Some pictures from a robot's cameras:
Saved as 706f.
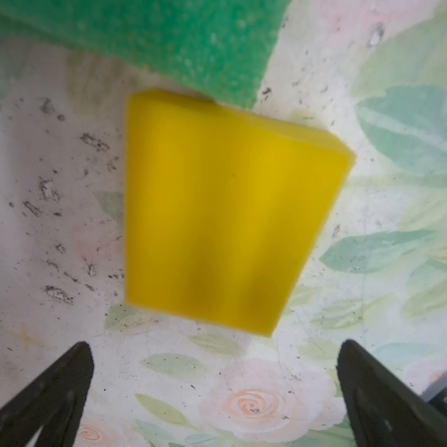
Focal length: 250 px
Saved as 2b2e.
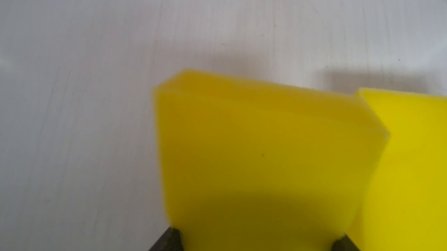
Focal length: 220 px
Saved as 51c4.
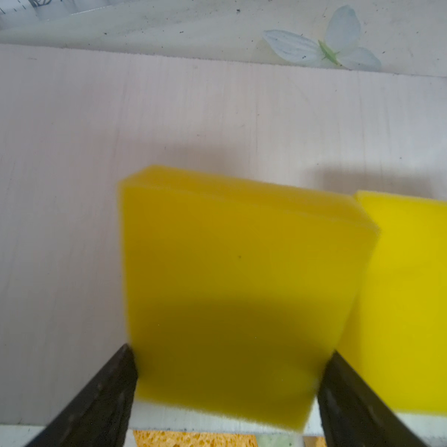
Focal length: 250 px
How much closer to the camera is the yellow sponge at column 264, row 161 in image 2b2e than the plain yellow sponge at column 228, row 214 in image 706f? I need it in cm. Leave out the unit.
2.1
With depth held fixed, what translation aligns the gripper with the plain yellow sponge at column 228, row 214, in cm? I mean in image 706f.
right: 0.5, up: 4.7
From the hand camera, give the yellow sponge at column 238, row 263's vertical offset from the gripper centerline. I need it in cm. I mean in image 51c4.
up: 4.5
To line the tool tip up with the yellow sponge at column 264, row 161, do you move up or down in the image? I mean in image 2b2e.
up
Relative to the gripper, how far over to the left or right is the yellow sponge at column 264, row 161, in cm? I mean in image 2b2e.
right: 0.4
